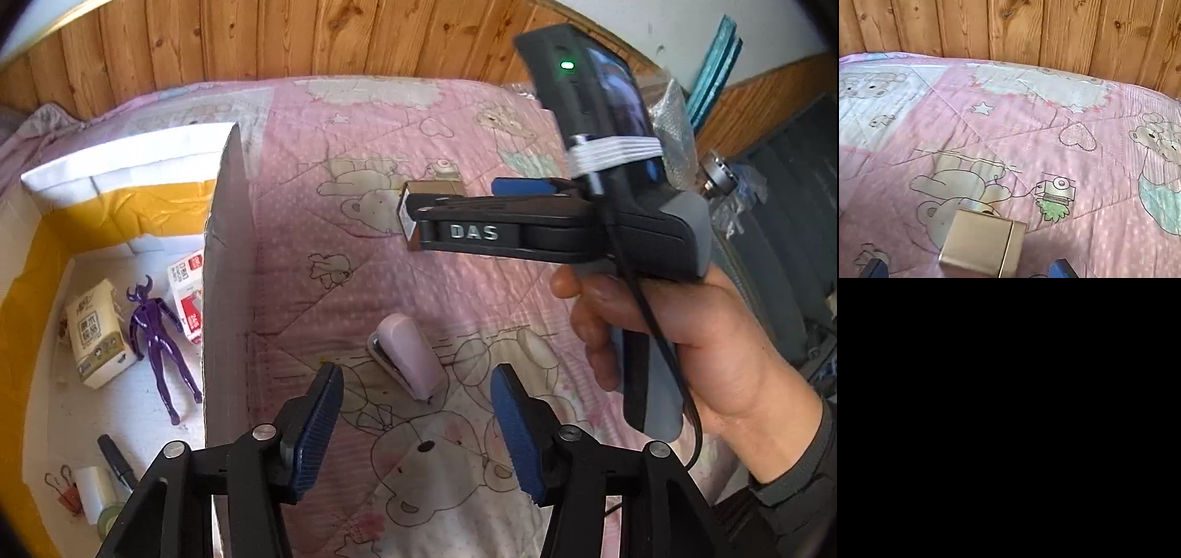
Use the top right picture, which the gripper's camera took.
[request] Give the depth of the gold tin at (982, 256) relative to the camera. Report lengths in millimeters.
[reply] 149 mm or so.
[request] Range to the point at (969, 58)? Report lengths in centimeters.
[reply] It's about 46.9 cm away.
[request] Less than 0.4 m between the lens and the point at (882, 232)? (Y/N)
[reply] Y.
